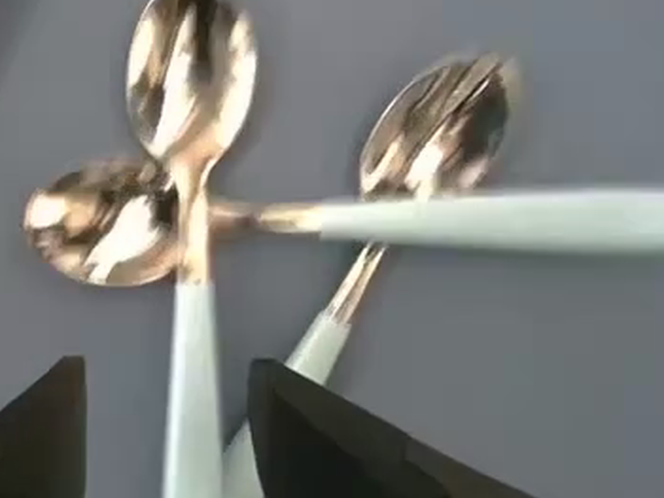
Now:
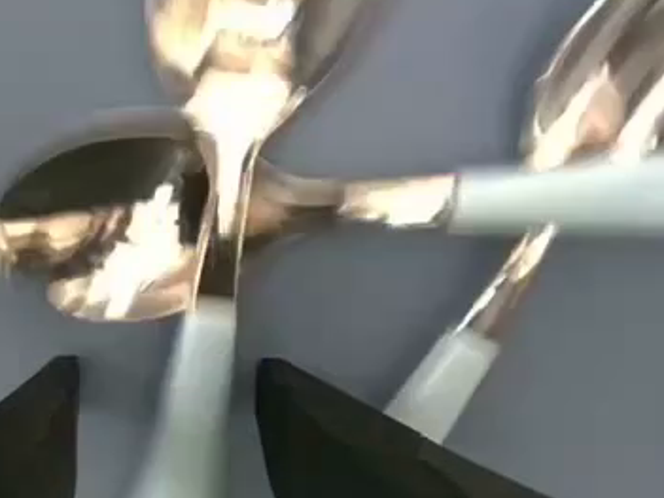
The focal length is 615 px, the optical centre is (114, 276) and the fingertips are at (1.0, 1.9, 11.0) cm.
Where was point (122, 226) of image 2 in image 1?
[113, 218]
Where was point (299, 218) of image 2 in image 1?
[225, 221]
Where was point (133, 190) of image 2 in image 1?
[123, 196]
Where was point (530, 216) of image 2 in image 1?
[369, 229]
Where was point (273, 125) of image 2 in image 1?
[211, 163]
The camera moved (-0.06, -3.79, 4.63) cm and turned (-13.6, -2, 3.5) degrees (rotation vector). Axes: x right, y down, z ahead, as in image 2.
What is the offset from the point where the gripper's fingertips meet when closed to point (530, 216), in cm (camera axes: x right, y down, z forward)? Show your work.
Match in image 1: (369, 229)
Lens distortion: small
Corrected for the turn = (369, 229) rotated by (13.6, 2, -3.5) degrees = (400, 57)
Shift in y = 57 − 216 = -159 px
Pixels from centre = 57 − 276 = -219 px
Depth = (focal length × move down − pixels from centre × move ahead) ÷ shift = (615 × (-3.79) − (-219) × 4.63) ÷ (-159) = (-2330.85 − (-1013.97)) ÷ (-159) = -1316.88 ÷ (-159) = 8.3 cm
Right of the camera = (x − centre x) × depth ÷ focal length = (530 − 114) × 8.3 ÷ 615 = 5.6 cm
Down from the camera = (y − centre y) × depth ÷ focal length = (216 − 276) × 8.3 ÷ 615 = -0.8 cm
Offset = (right, down, depth) − fingertips = (5.6, -0.8, 8.3) − (1.0, 1.9, 11.0) = (4.6, -2.7, -2.7) cm
Is that point where the fingertips would close? no
